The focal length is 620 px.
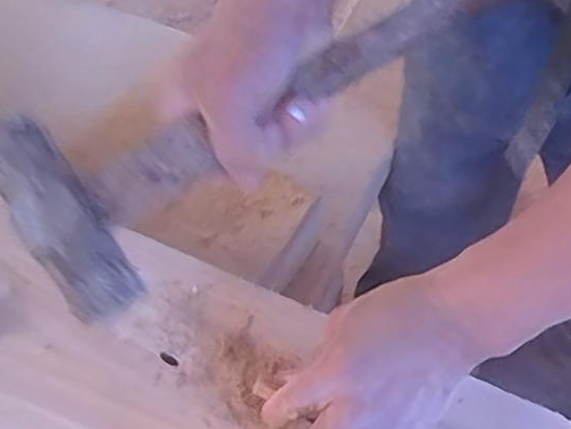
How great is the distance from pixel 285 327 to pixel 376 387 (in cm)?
11.8

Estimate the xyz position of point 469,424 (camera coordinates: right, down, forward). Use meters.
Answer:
(0.121, 0.138, 0.397)

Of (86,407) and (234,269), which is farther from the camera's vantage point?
(234,269)

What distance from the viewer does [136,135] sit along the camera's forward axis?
0.738 metres

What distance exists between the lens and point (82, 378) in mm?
421

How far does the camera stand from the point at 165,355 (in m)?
0.433

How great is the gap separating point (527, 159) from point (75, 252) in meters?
0.365

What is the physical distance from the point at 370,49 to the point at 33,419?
31.5cm

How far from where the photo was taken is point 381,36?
1.214 feet

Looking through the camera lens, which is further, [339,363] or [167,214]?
[167,214]

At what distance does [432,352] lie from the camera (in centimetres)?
34.4

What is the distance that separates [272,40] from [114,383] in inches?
9.66

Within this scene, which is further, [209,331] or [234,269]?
[234,269]

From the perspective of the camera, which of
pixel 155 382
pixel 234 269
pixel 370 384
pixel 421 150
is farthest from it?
pixel 421 150

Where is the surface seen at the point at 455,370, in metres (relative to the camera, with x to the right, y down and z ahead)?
(0.099, 0.091, 0.356)

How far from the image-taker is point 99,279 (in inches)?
14.31

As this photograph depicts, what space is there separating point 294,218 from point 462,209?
27.1cm

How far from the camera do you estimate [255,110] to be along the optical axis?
0.358m

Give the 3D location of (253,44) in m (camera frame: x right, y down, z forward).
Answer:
(-0.017, -0.092, 0.345)

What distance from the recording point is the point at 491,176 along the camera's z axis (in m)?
0.673

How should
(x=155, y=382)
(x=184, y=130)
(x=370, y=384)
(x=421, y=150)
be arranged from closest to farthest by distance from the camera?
(x=370, y=384)
(x=184, y=130)
(x=155, y=382)
(x=421, y=150)

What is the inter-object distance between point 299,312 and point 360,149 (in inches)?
10.63

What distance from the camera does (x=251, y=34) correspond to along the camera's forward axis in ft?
1.126
